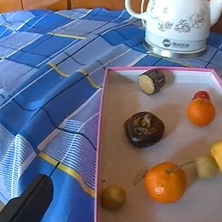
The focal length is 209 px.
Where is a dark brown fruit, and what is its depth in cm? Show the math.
Position in the image: (143, 129)
Opposite edges: (126, 138), (161, 120)
Size in the image = √((161 − 126)² + (138 − 120)²) = 39 px
Physical size ≈ 4.8 cm
Distance = focal length × physical size / size in the image = 209 × 4.8 / 39 = 25.7 cm
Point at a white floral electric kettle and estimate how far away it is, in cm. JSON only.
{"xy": [176, 17], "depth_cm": 38.1}
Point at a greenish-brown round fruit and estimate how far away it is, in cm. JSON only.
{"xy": [113, 197], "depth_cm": 18.1}
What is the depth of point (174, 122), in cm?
28.7
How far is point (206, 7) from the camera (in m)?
0.385
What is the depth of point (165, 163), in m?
0.199
